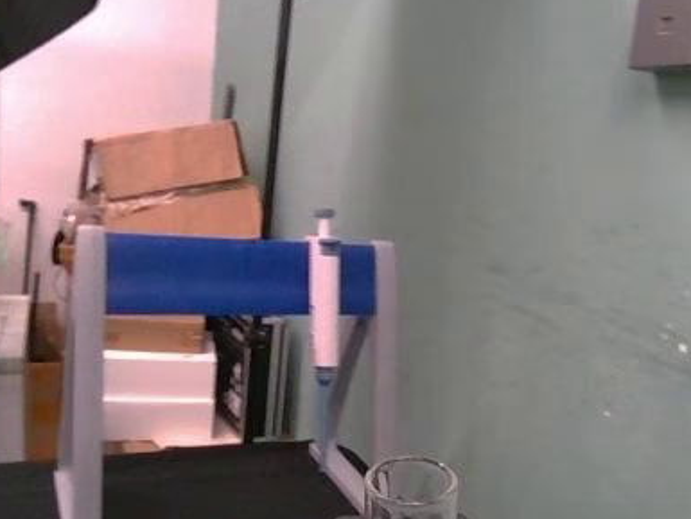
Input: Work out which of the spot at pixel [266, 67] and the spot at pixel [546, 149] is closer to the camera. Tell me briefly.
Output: The spot at pixel [546, 149], it seems.
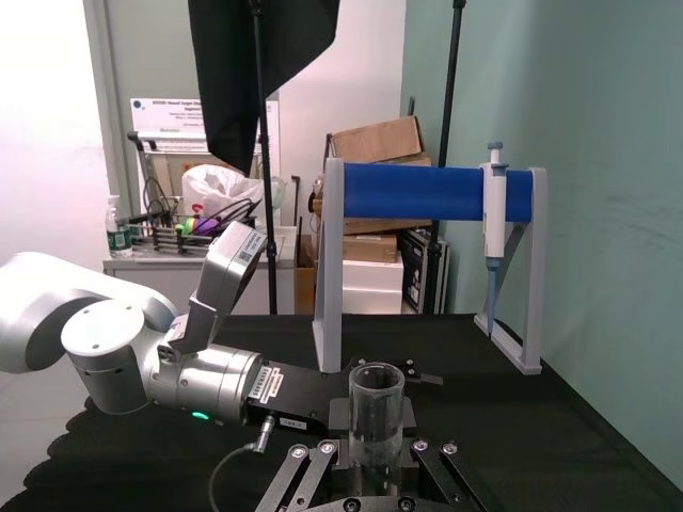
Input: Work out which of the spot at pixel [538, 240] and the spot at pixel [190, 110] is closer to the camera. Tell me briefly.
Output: The spot at pixel [538, 240], it seems.
